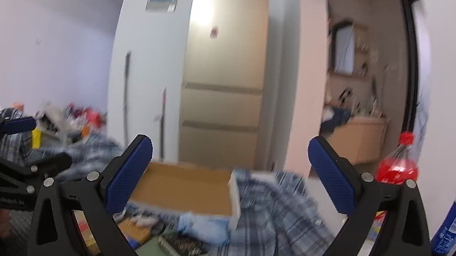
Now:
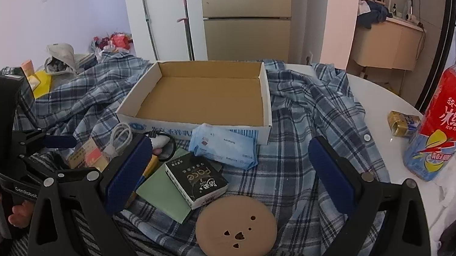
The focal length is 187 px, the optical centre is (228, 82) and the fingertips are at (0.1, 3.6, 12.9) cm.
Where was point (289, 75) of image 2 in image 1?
[253, 183]
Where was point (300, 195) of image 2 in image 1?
out of view
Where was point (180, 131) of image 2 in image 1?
[168, 216]
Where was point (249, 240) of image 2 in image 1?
out of view
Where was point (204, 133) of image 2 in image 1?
[190, 218]
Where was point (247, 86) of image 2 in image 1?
[219, 189]
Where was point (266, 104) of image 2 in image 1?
[235, 202]
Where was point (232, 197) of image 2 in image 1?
out of view
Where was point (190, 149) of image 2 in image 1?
[179, 228]
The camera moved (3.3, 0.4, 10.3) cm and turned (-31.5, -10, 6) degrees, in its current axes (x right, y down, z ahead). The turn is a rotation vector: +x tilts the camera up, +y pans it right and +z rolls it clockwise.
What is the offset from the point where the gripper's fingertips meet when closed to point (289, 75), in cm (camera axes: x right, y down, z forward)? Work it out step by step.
In image 1: (253, 183)
Lens distortion: too large to triangulate
Depth by eye: about 36.3 cm
Right of the camera: about 12.3 cm
Down from the camera: about -1.6 cm
From the fingertips = (right, down, depth) - fingertips = (12.3, -1.6, 36.3) - (0.1, 3.6, 12.9) = (12.2, -5.2, 23.4) cm
Between the fingers? no
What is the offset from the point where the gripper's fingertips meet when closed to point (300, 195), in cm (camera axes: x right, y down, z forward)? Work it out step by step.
In image 1: out of view, so can't triangulate
Depth by eye: about 17.2 cm
Right of the camera: about 8.1 cm
Down from the camera: about 12.9 cm
From the fingertips = (right, down, depth) - fingertips = (8.1, 12.9, 17.2) - (0.1, 3.6, 12.9) = (8.0, 9.3, 4.3) cm
Between the fingers? no
